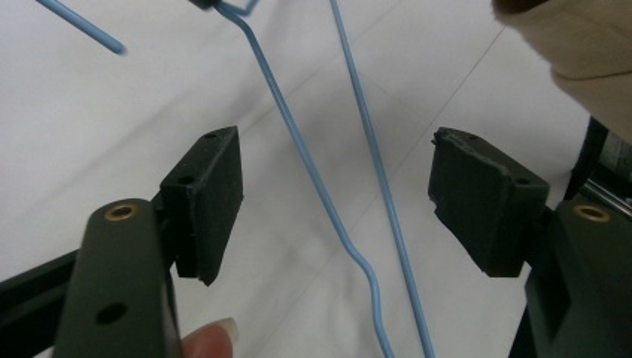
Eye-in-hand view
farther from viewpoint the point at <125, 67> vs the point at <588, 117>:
The point at <588, 117>
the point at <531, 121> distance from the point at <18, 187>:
35 centimetres
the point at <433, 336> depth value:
17 centimetres
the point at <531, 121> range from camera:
26 centimetres
